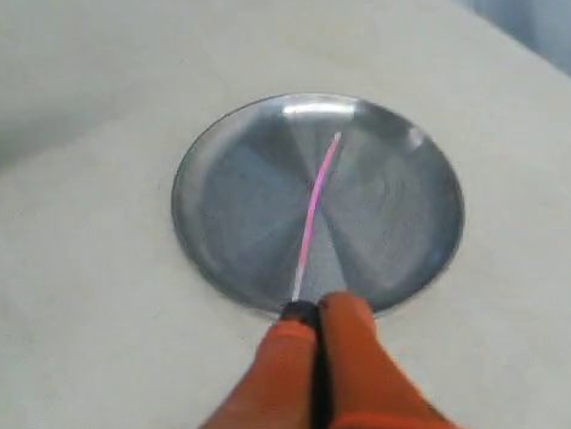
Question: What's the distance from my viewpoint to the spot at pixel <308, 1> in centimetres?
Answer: 75.6

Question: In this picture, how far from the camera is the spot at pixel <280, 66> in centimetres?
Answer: 67.3

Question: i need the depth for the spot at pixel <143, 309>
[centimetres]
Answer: 47.7

